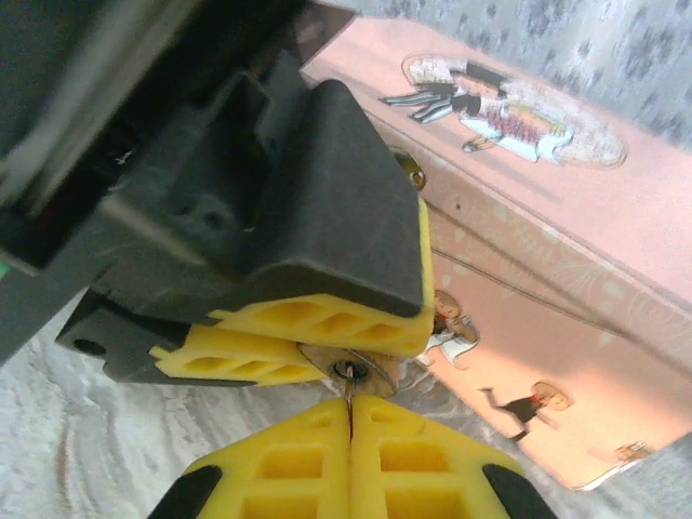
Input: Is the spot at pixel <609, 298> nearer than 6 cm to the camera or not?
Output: no
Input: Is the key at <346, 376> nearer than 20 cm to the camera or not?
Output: yes
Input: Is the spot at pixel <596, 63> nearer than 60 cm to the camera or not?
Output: yes
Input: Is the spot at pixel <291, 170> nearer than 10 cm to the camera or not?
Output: yes
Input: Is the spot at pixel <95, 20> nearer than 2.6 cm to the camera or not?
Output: no
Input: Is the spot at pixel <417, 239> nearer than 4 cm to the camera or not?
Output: no
